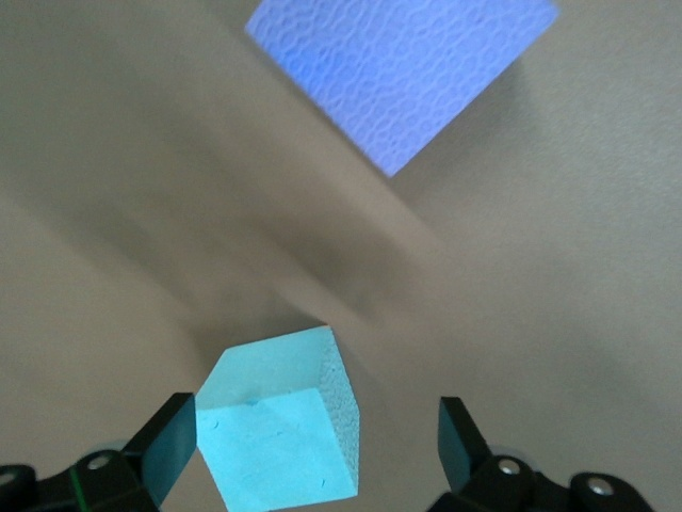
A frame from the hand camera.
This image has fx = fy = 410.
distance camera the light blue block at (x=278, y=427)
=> 16.8 cm.
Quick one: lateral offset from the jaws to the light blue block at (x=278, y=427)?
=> 1.7 cm to the left.
